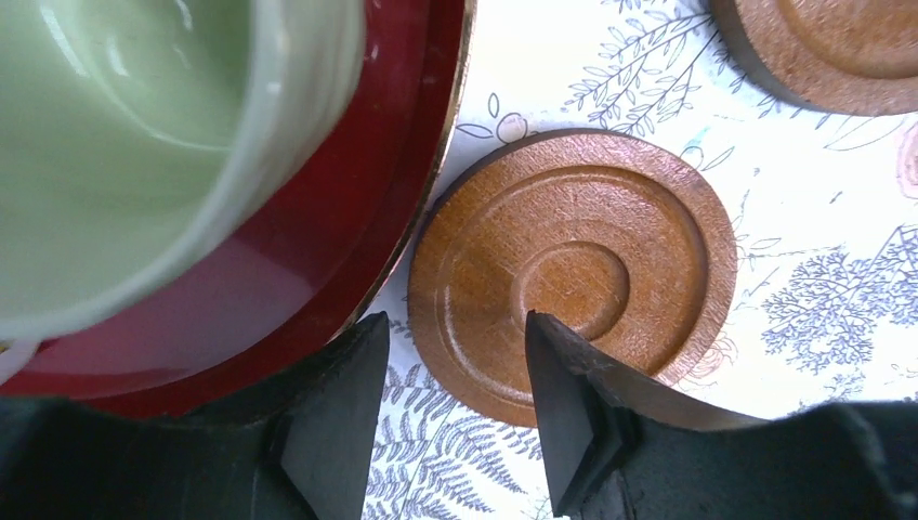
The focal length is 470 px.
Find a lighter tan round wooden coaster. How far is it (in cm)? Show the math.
Pixel: (578, 232)
Opposite edges: (409, 318), (728, 222)
Span in the image = sqrt((728 - 409)^2 + (318 - 222)^2) = 333 px
Real span: about 10.7 cm
Distance = focal length * real span / span in the image = 470 * 10.7 / 333 = 15.1 cm
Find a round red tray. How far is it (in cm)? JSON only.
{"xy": [285, 284], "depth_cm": 15.1}
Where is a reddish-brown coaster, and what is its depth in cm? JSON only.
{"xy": [827, 51], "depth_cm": 12.5}
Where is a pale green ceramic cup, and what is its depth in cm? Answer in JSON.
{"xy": [173, 98], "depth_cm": 12.8}
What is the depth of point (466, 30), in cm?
11.2
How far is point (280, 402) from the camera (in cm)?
7.4
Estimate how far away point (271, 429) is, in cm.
6.4
